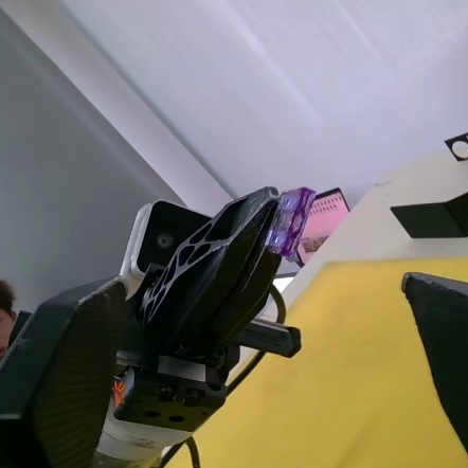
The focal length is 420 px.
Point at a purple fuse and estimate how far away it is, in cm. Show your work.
Pixel: (295, 201)
Opposite edges: (279, 254), (300, 187)
Apparent size = √((300 - 279)² + (254 - 187)²) = 70 px
Physical size ≈ 1.9 cm
Depth = focal length × physical size / apparent size = 420 × 1.9 / 70 = 11.4 cm
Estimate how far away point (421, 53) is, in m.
0.690
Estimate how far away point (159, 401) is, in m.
0.154
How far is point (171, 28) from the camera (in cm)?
104.0
